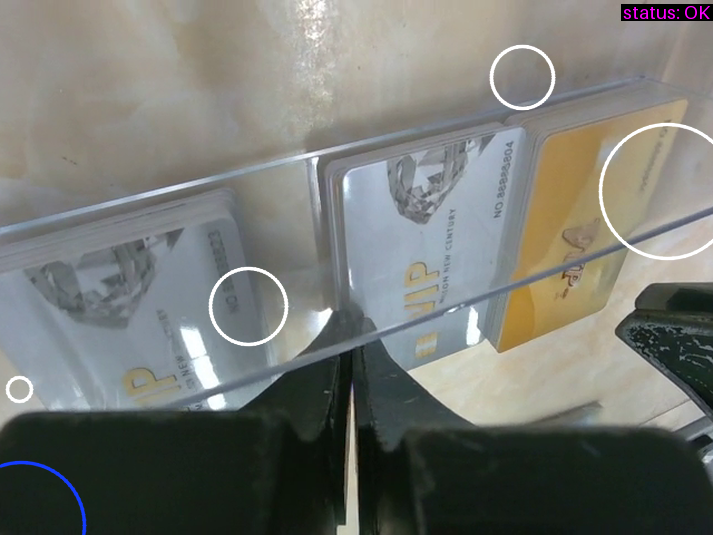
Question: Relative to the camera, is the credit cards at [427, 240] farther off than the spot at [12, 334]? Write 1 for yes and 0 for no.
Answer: 1

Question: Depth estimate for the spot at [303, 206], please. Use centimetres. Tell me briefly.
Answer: 13.1 centimeters or so.

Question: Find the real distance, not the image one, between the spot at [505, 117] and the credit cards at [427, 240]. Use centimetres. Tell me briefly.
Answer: Estimated: 4.3 centimeters.

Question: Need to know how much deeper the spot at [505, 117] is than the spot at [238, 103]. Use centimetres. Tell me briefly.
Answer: Approximately 3.2 centimeters.

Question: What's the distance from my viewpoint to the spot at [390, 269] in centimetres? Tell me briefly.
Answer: 13.9 centimeters, roughly.

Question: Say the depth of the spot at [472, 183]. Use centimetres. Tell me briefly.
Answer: Looks like 13.2 centimeters.

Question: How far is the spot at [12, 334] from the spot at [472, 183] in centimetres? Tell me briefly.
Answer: Straight line: 11.5 centimeters.

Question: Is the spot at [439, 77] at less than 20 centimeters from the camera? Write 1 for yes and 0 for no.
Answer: 1

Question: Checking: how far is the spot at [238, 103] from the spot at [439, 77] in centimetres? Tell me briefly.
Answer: Close to 5.3 centimeters.

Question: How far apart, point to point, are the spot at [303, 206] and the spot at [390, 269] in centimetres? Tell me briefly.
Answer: Approximately 3.1 centimeters.

